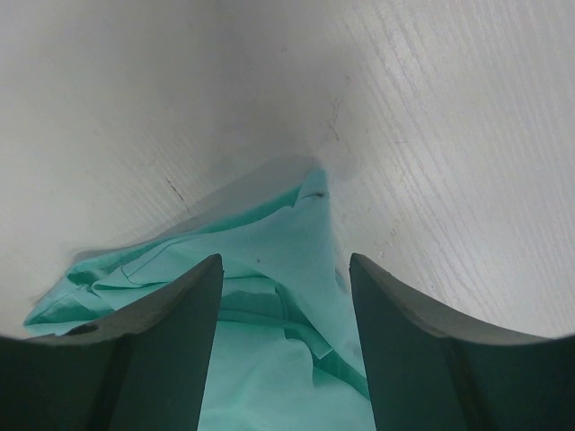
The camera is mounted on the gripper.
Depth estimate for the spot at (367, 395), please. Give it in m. 0.231 m
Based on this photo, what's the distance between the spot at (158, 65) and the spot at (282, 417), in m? 0.218 m
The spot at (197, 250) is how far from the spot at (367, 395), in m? 0.149 m
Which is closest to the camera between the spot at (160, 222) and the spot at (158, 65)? the spot at (158, 65)
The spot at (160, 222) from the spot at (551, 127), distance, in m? 0.197 m
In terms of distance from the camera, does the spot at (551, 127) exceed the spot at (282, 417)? no
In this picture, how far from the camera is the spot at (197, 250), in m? 0.183 m
